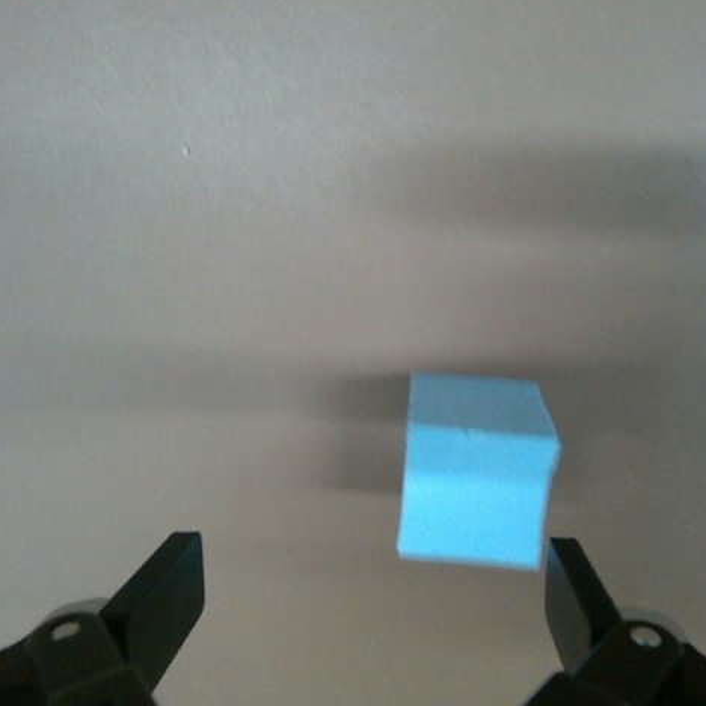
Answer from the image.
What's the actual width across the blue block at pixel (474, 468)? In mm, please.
That'd be about 56 mm.
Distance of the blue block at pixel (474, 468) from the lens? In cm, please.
The camera is 22.0 cm from the blue block at pixel (474, 468).
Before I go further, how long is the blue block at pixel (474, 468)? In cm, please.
I make the blue block at pixel (474, 468) about 8.1 cm.
